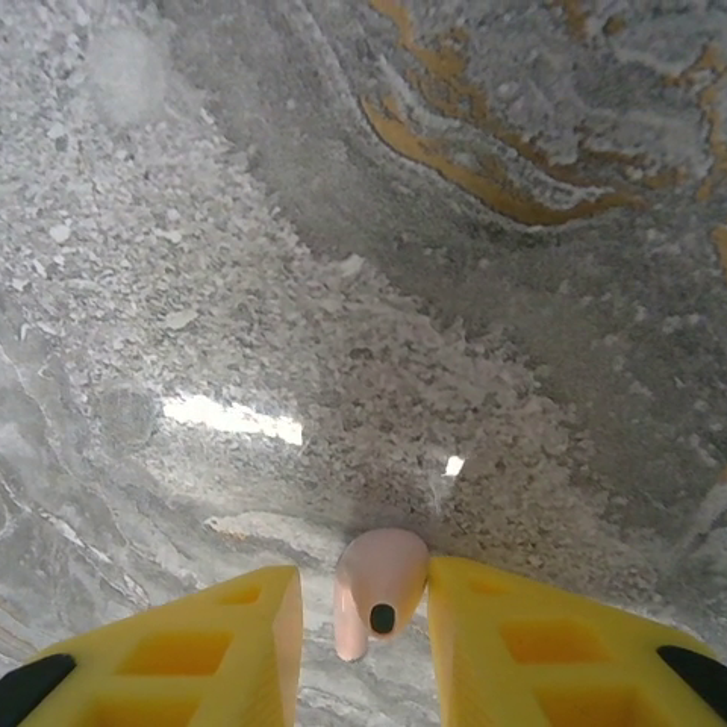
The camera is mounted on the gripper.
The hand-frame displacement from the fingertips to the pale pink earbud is 2 millimeters to the right, 5 millimeters up and 1 millimeter back.
